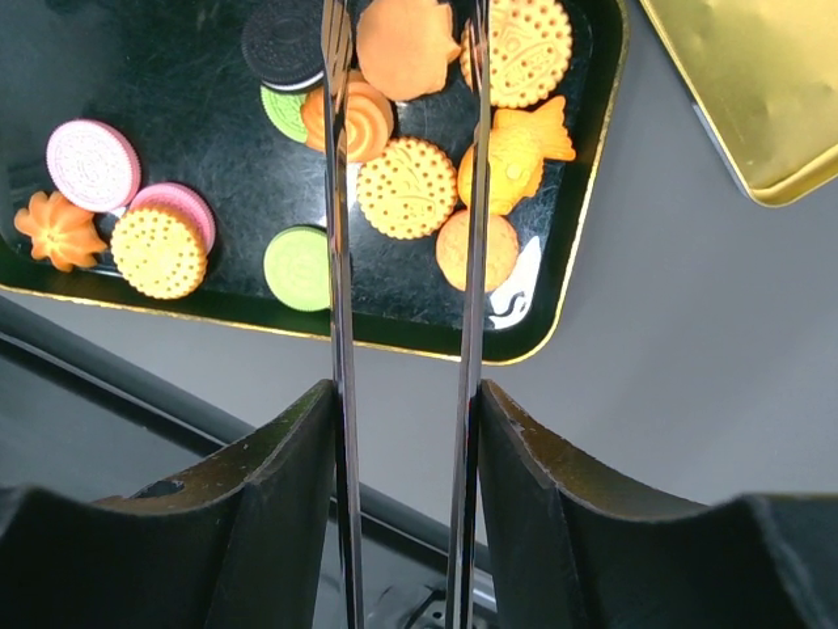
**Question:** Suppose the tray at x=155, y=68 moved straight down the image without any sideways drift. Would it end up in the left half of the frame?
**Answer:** Yes.

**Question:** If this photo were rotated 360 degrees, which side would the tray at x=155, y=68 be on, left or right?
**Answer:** Left.

